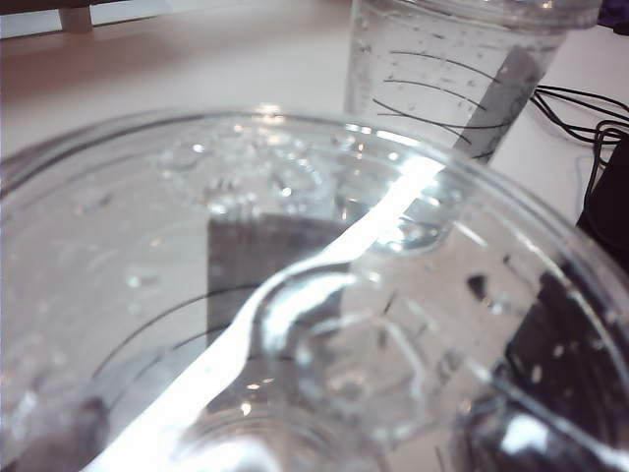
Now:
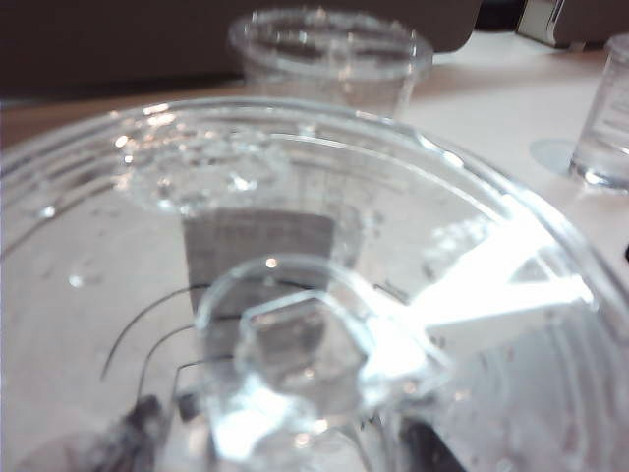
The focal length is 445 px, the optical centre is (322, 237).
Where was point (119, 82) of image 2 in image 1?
out of view
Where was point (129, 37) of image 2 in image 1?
out of view
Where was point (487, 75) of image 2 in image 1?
[223, 30]
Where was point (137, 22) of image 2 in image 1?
out of view
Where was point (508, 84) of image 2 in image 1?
[253, 43]
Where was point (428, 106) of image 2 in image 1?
[95, 101]
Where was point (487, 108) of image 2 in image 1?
[212, 92]
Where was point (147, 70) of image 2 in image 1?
out of view
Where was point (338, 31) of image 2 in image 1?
out of view
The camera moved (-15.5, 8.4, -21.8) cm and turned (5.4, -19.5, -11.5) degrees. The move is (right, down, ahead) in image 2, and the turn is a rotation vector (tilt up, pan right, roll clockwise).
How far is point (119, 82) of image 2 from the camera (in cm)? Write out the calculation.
Same point in image 1: out of view, so can't triangulate
Depth ≈ 46.8 cm
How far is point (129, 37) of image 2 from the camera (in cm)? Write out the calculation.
Same point in image 1: out of view, so can't triangulate
Depth ≈ 43.8 cm
